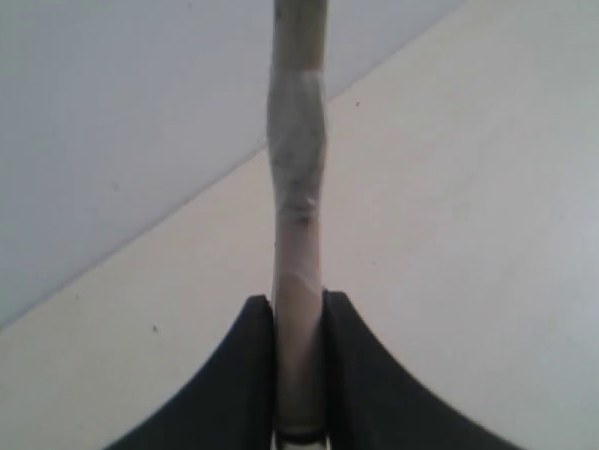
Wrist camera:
Estimate the distance between the camera and the surface at 492,350. Tell me briefly.
Roughly 25.2 centimeters.
What distance is the surface at 353,350 from the camera at? Tell me briefly.
Approximately 8.9 centimeters.
Depth of the surface at 517,334 from the viewer? Tell me briefly.
About 25.6 centimeters from the camera.
Ranking the surface at 523,421 and the surface at 247,56 by distance from the camera, which comes out farther? Tell me briefly.
The surface at 247,56 is farther.
